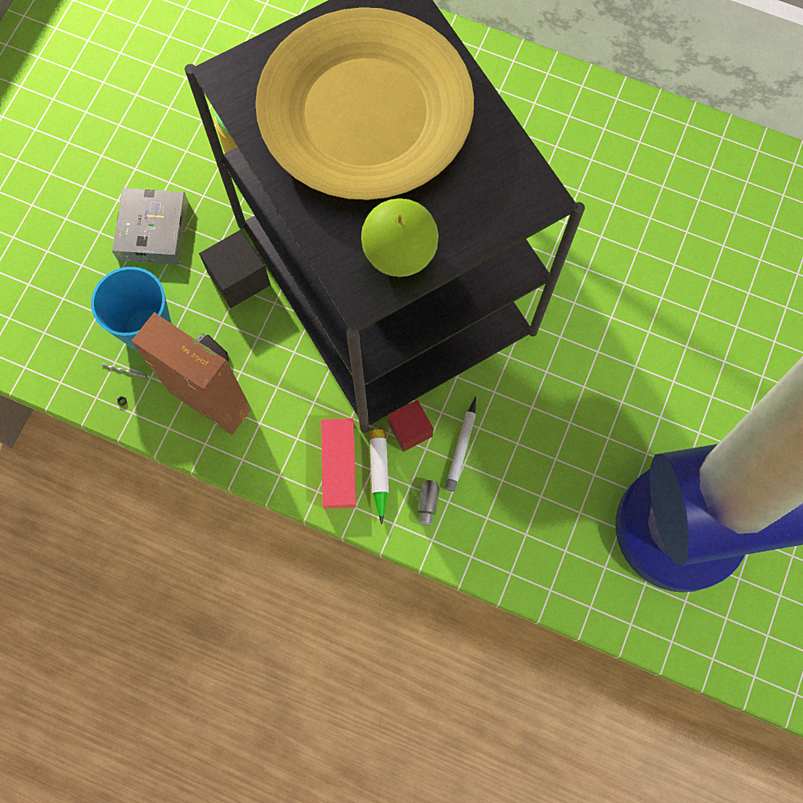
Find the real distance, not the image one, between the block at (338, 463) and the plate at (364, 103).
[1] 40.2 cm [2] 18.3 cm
[1] 40.2 cm
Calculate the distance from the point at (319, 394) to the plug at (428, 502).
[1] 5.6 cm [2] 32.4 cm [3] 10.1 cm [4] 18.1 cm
[4] 18.1 cm
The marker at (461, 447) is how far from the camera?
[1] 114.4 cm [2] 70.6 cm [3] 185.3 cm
[1] 114.4 cm
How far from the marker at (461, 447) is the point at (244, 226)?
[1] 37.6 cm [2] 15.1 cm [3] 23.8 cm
[1] 37.6 cm
